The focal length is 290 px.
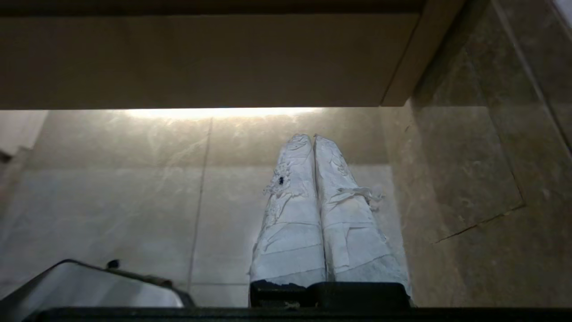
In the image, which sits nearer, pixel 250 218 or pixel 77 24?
pixel 77 24

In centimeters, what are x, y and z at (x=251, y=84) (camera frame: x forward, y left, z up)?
(64.1, 8.2, 17.4)

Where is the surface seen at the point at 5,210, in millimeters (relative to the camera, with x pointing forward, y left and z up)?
(814, 810, -138)

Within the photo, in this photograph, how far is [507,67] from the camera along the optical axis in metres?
0.39

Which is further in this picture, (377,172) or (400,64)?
(377,172)

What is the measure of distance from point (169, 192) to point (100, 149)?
0.29m

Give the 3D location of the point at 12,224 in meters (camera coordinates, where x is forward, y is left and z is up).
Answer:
(0.800, 0.776, -0.174)

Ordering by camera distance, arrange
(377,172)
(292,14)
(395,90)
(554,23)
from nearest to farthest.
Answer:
(554,23) < (292,14) < (395,90) < (377,172)

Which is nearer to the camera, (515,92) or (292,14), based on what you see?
(515,92)

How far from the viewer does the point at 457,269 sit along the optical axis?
52.0 centimetres

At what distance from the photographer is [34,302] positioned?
1.628 ft

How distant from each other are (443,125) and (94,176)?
951mm

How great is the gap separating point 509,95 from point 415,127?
0.31 m

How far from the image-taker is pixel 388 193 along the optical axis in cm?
83.8

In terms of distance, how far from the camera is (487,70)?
0.43 m

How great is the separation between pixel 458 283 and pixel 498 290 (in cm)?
10.2

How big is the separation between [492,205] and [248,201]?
1.917ft

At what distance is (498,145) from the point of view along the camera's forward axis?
1.345 ft

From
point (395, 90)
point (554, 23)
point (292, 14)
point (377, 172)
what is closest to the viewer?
point (554, 23)

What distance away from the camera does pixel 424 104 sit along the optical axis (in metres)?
0.64

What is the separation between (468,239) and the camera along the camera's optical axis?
485 mm

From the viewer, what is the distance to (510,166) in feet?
1.27

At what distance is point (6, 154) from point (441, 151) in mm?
1156
